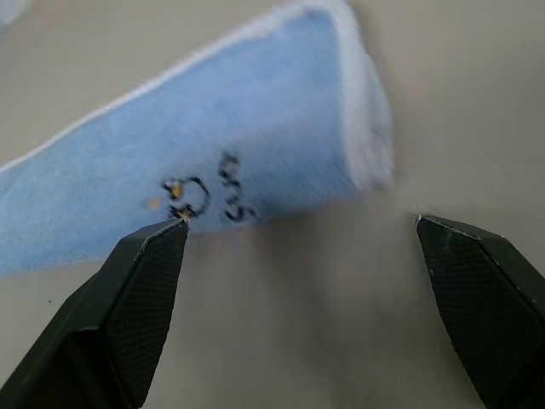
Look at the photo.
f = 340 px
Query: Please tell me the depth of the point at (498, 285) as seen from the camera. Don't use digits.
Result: Three inches.
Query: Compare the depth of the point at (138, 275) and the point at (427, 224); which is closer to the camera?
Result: The point at (138, 275).
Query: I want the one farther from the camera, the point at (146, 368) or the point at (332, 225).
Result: The point at (332, 225).
